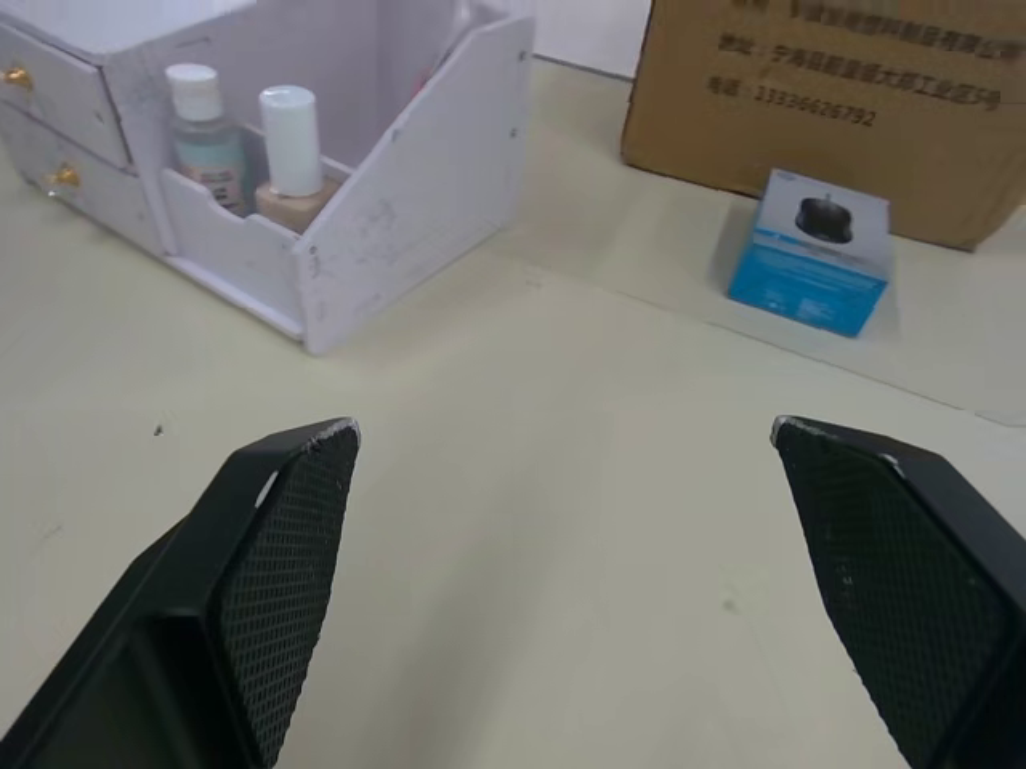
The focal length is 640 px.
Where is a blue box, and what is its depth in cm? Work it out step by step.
Pixel: (818, 263)
Edge pixels: (753, 231), (890, 276)
Apparent span = √((890 − 753)² + (276 − 231)²) = 144 px
True span ≈ 8.1 cm
Distance from the camera = focal length × true span ÷ apparent span = 640 × 8.1 ÷ 144 = 36.0 cm
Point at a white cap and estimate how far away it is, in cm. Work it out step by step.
Pixel: (290, 135)
Edge pixels: (286, 85), (298, 196)
Apparent span = √((298 − 286)² + (196 − 85)²) = 112 px
True span ≈ 4.8 cm
Distance from the camera = focal length × true span ÷ apparent span = 640 × 4.8 ÷ 112 = 27.4 cm
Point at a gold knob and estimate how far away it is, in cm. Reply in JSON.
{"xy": [66, 177], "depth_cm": 35.1}
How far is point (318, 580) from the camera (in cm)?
8.5
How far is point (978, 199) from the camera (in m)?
0.46
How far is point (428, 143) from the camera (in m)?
0.32
